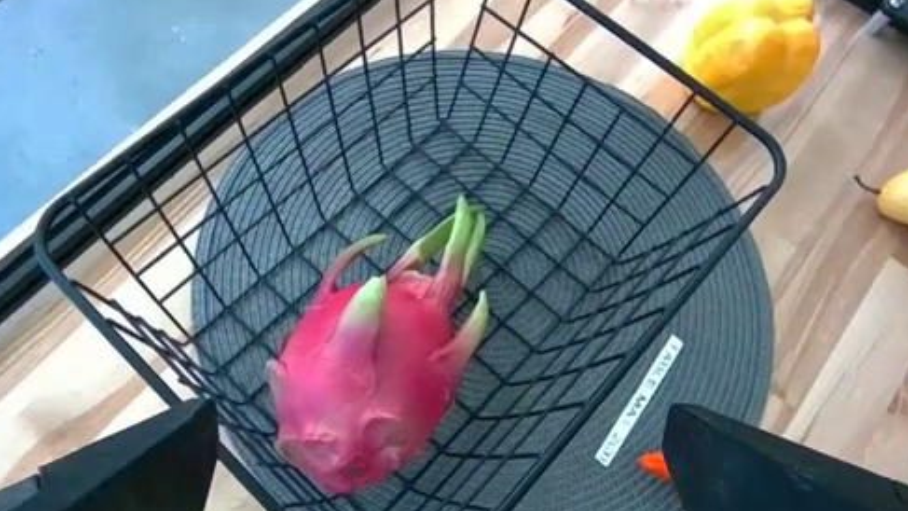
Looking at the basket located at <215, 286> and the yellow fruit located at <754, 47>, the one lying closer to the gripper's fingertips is the basket.
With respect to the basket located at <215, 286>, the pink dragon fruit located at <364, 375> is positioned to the right in the frame.
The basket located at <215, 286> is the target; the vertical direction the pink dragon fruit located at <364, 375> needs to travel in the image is up.
